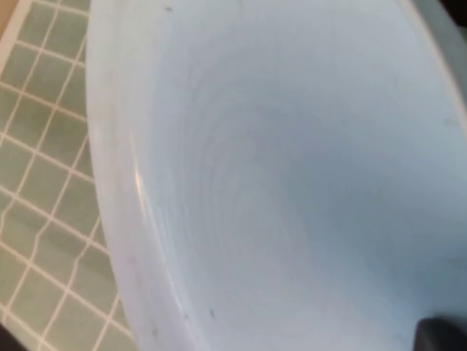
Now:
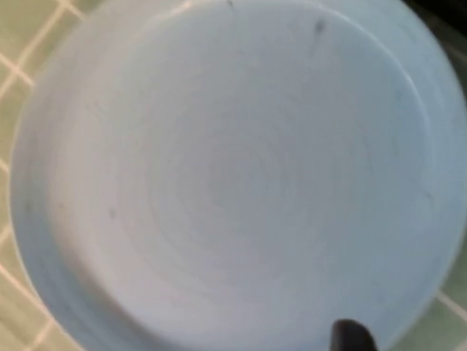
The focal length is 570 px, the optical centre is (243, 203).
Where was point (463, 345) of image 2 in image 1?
out of view
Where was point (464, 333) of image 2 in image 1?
out of view
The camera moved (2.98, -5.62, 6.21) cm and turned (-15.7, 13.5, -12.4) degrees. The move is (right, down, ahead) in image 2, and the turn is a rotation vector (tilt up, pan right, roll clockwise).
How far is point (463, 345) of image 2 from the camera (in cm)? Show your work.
Match in image 1: out of view, so can't triangulate
Depth by eye ≈ 22.6 cm
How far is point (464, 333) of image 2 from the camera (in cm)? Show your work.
Match in image 1: out of view, so can't triangulate
Depth by eye ≈ 22.6 cm
